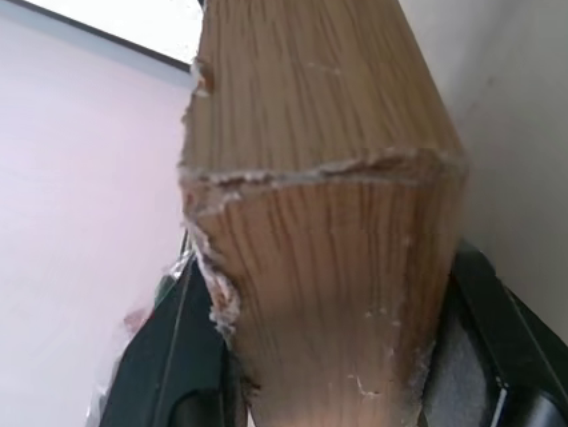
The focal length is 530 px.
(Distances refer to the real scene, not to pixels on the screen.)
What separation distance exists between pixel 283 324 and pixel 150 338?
0.018 metres

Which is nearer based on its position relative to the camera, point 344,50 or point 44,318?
point 344,50

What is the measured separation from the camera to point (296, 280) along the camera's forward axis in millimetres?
63

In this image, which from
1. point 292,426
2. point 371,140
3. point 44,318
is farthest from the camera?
point 44,318

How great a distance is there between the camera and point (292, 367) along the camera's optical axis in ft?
0.241

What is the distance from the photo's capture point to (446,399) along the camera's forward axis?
77mm

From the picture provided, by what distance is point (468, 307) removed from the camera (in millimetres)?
71

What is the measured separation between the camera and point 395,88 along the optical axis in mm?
64

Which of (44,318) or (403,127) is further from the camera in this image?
(44,318)

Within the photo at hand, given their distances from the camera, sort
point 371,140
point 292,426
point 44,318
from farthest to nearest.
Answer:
1. point 44,318
2. point 292,426
3. point 371,140

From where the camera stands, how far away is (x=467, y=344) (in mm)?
69

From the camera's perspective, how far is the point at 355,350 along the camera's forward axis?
71 millimetres

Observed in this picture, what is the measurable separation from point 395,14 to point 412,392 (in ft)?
0.191

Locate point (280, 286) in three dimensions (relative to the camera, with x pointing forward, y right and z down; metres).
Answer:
(0.063, 0.000, 0.009)

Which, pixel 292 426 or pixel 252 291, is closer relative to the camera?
pixel 252 291

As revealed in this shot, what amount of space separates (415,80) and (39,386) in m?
0.697

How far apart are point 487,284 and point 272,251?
33mm

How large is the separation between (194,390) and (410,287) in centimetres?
2.9

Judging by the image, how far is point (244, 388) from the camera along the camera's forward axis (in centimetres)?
7.7

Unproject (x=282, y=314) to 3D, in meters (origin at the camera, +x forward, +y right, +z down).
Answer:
(0.066, 0.000, 0.013)

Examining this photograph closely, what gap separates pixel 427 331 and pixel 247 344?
0.081 feet

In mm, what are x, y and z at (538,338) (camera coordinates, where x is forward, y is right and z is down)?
(67, 33, 16)

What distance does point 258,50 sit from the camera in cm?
6.9
